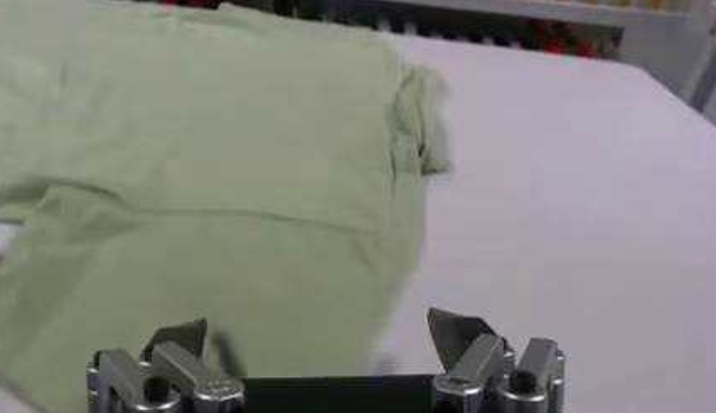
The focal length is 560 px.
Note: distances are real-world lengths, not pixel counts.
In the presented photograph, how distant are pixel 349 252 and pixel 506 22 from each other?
142.6cm

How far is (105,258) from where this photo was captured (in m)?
0.275

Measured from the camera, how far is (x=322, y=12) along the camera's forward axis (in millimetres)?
1518

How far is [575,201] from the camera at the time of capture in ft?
1.299

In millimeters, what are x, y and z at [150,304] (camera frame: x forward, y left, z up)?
(254, 97, -46)

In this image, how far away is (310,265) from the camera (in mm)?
296

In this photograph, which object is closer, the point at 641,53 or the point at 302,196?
the point at 302,196

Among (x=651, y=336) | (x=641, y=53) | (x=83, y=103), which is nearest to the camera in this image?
(x=651, y=336)

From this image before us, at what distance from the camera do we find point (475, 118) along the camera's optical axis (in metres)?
0.497

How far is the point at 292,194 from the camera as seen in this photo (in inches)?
13.78

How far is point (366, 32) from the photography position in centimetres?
65.8

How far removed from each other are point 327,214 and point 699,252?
23.2cm

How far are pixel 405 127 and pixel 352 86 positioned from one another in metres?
0.086

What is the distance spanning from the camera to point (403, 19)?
5.056ft

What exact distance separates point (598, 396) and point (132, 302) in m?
0.214

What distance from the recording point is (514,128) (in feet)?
1.597

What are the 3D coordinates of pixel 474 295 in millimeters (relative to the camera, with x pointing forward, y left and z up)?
(296, -59, -46)

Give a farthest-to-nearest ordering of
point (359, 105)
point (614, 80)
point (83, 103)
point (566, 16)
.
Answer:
1. point (566, 16)
2. point (614, 80)
3. point (359, 105)
4. point (83, 103)

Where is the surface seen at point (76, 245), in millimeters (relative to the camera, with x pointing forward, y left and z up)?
(278, 147, -20)

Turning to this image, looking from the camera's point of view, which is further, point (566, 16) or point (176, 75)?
point (566, 16)

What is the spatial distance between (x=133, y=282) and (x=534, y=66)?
524mm

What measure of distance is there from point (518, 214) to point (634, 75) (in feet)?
1.288

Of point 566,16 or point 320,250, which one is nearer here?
point 320,250
